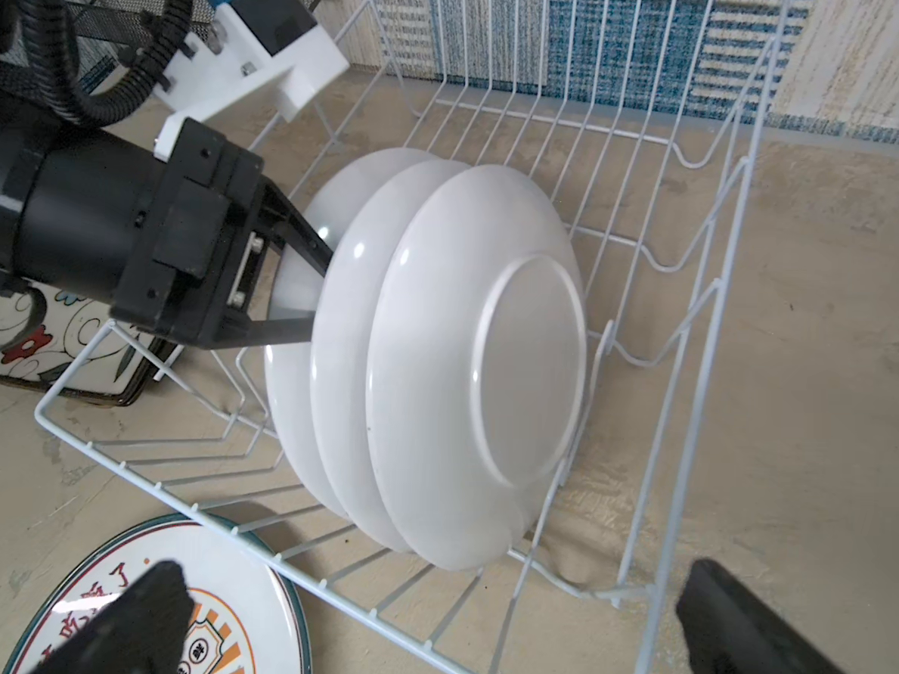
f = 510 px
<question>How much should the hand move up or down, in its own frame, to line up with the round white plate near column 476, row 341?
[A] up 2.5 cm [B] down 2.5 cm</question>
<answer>[B] down 2.5 cm</answer>
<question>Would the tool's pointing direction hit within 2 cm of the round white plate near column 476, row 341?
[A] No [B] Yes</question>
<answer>[A] No</answer>
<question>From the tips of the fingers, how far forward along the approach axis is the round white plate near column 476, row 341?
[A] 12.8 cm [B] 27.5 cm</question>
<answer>[A] 12.8 cm</answer>
